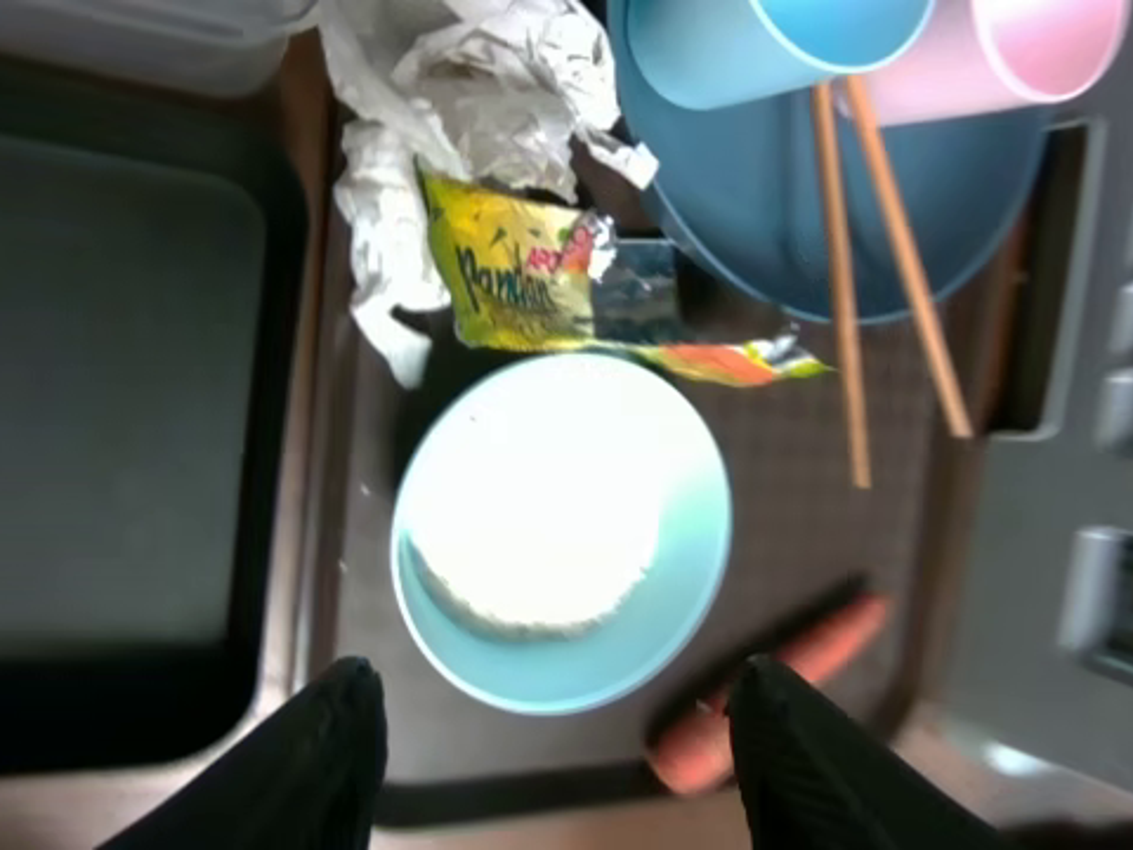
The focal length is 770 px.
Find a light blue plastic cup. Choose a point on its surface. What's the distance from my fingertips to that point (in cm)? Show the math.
Where the fingertips would meet: at (543, 698), depth ≈ 9.5 cm
Light blue plastic cup: at (721, 50), depth ≈ 23.6 cm
Ahead = object depth − fingertip depth = 23.6 − 9.5 = 14.1 cm
Right of the fingertips ≈ 5.3 cm
Down from the fingertips ≈ -15.0 cm
Total distance = √(ahead² + right² + down²) = √(14.1² + 5.3² + (-15.0)²) = 21.3 cm
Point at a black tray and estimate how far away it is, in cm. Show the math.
Pixel: (50, 225)
Edges: (48, 79), (48, 768)
Apparent span = 768 − 79 = 689 px
Physical span ≈ 21.0 cm
Depth = focal length × physical span ÷ apparent span = 770 × 21.0 ÷ 689 = 23.5 cm
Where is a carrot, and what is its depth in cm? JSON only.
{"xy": [690, 756], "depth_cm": 31.1}
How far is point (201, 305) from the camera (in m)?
0.243
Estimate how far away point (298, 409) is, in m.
0.259
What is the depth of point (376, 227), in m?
0.234
